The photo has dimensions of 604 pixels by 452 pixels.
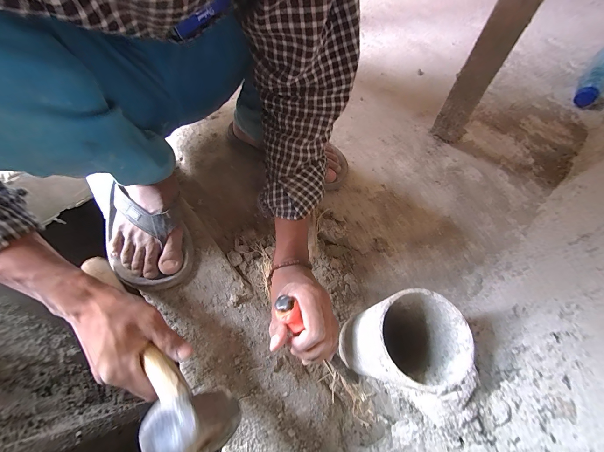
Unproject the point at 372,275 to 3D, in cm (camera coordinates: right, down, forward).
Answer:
(12.5, 8.8, 46.9)

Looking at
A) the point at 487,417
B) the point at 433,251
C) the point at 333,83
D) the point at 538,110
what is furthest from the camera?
the point at 538,110

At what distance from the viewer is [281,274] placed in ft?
1.19

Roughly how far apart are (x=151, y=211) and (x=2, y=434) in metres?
0.38

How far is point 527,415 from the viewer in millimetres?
203

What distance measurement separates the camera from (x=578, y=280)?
26.6cm

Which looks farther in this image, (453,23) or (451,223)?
(453,23)

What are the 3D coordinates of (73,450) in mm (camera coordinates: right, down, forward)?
(-391, 386, 455)

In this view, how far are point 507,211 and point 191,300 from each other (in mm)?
602

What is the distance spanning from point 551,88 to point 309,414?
3.050ft

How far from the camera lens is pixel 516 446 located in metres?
0.19

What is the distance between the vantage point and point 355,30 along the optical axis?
0.27 meters

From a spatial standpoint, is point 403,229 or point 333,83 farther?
point 403,229

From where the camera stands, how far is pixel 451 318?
269mm

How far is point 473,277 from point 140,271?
21.12 inches

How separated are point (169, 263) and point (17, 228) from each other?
16.4 centimetres

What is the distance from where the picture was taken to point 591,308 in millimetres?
231

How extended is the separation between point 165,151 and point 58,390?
528mm

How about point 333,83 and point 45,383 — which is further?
point 45,383

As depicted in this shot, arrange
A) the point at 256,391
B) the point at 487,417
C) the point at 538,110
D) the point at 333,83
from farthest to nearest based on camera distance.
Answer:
the point at 538,110 > the point at 256,391 > the point at 333,83 > the point at 487,417

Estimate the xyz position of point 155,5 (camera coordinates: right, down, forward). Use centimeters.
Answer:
(-9.2, -13.8, 16.6)

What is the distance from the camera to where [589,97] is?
636 mm

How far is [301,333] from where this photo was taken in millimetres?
303
